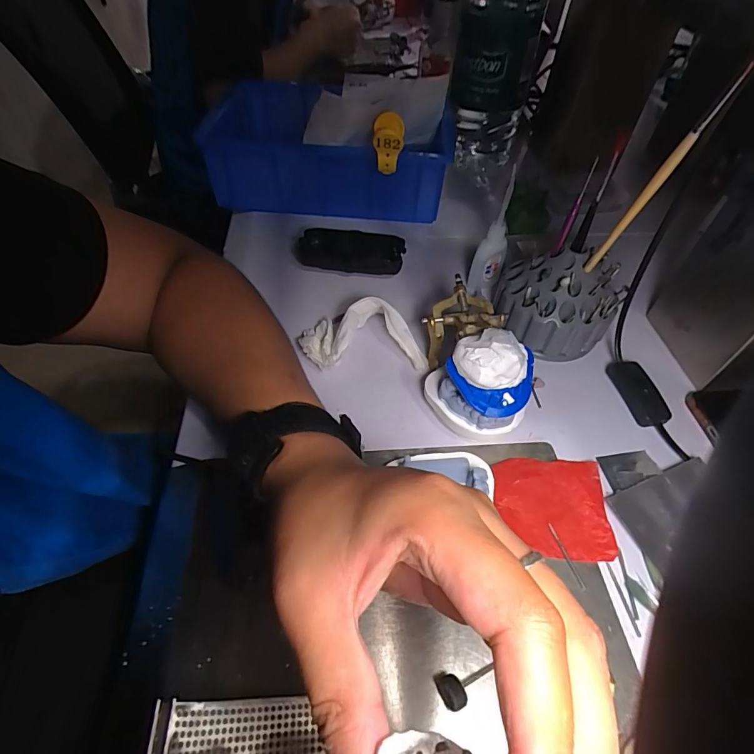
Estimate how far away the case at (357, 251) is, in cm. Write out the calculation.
Endpoints: (295, 244), (405, 253)
Physical span ≈ 12.3 cm
Span in the image = √((405 − 295)² + (253 − 244)²) = 110 px
Focal length ≈ 430 px
Distance from the camera = focal length × physical span / span in the image = 430 × 12.3 / 110 = 48.1 cm
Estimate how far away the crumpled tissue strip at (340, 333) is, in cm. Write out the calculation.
Endpoints: (297, 341), (419, 346)
Physical span ≈ 11.0 cm
Span in the image = √((419 − 297)² + (346 − 341)²) = 122 px
Distance from the camera = focal length × physical span / span in the image = 430 × 11.0 / 122 = 38.8 cm
